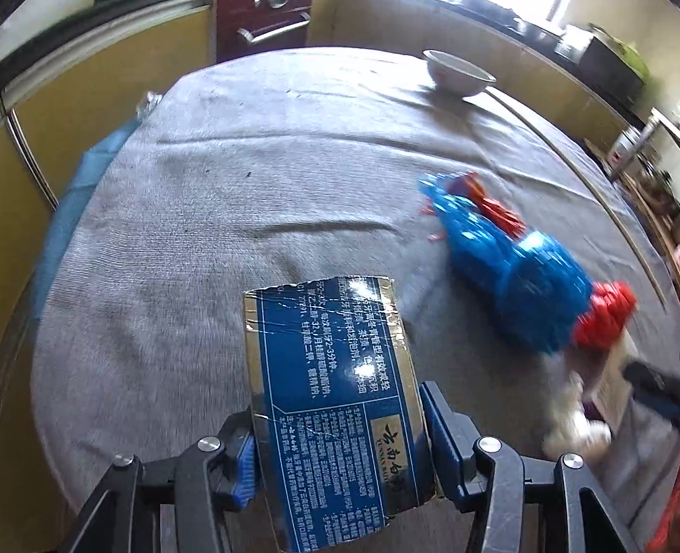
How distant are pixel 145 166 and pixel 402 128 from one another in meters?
0.255

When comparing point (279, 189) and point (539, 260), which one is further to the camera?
point (279, 189)

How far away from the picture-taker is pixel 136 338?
0.138 metres

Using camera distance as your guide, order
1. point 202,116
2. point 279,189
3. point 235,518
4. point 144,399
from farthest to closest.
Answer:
1. point 202,116
2. point 279,189
3. point 144,399
4. point 235,518

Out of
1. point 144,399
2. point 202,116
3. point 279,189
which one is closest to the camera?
point 144,399

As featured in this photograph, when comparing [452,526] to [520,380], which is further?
[520,380]

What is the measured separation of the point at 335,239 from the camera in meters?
0.194

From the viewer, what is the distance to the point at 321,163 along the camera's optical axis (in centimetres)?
23.5

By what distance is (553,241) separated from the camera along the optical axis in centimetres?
15.0

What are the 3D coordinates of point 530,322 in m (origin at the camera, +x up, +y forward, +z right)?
(-0.023, 0.141, 0.105)

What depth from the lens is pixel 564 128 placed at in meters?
1.074

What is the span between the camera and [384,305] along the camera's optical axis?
0.339ft

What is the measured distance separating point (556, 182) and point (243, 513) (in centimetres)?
47.3

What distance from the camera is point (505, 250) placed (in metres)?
0.160

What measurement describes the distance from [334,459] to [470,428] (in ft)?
0.141

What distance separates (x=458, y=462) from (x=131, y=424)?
0.151 m

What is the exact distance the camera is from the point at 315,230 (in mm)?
196

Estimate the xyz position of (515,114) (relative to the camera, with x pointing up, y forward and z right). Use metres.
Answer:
(0.319, 0.437, 0.324)

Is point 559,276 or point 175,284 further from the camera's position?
point 175,284

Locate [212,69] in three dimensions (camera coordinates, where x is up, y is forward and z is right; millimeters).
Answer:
(322, 347, -192)

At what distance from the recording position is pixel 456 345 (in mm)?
166

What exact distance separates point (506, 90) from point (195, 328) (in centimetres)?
157.6

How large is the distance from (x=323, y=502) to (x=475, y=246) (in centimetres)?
15.4
